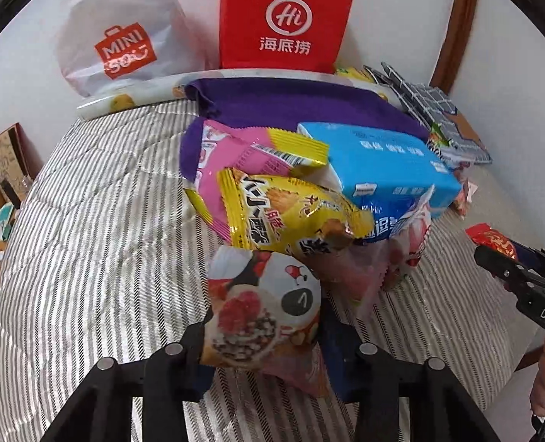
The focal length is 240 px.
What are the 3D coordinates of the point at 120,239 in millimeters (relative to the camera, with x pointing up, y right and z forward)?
(-12, -121, 162)

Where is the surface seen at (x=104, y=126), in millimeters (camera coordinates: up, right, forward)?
(152, -254, 278)

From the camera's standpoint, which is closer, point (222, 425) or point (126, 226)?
point (222, 425)

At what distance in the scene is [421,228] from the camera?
139 millimetres

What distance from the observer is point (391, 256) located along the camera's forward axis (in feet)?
0.420

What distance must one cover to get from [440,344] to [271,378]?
0.134 meters

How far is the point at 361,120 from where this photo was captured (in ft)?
1.141

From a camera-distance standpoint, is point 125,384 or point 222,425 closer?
point 125,384

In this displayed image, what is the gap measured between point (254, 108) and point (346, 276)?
0.930ft

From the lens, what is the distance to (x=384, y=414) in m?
0.042

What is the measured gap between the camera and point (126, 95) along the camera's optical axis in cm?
28.6

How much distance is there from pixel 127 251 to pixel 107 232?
0.032 meters

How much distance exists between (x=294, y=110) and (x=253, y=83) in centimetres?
8.4

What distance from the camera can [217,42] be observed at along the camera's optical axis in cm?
40.1

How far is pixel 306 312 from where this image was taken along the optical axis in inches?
3.40

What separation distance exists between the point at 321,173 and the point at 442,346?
16.5 centimetres

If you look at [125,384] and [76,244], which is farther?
[76,244]

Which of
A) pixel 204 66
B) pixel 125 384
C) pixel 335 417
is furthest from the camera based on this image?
pixel 204 66

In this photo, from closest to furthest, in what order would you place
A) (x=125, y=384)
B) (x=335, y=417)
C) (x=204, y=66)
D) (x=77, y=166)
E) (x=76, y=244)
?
(x=125, y=384) → (x=335, y=417) → (x=76, y=244) → (x=77, y=166) → (x=204, y=66)

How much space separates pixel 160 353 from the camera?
0.222 ft

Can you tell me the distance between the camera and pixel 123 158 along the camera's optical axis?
0.229 meters

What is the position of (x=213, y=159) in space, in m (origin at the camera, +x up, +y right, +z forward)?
(0.041, -0.038, 0.148)

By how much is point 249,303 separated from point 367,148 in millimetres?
152
